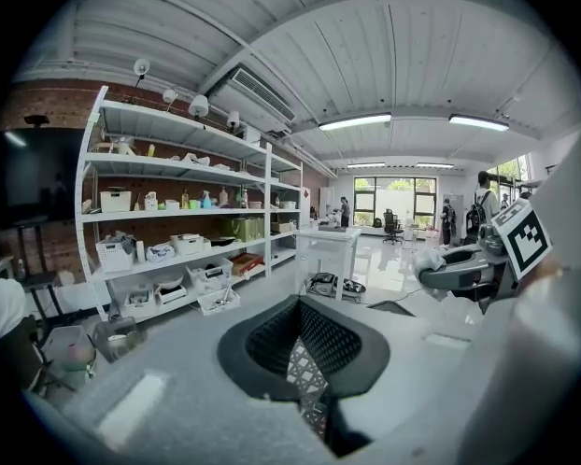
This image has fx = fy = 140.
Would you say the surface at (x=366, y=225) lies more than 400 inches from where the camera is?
No.
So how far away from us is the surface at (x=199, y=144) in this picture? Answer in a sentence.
Relative to the camera, the surface at (x=199, y=144) sits at a depth of 136 centimeters.
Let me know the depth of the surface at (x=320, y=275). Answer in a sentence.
From the viewpoint of this photo, the surface at (x=320, y=275) is 188 centimeters away.
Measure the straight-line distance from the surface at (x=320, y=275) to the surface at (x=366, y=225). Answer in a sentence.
The vector from the surface at (x=320, y=275) to the surface at (x=366, y=225) has a length of 418 centimeters.
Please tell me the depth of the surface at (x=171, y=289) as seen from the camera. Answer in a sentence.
Along the camera's viewing axis, the surface at (x=171, y=289) is 107 centimeters out.
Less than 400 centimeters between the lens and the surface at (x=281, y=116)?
Yes.
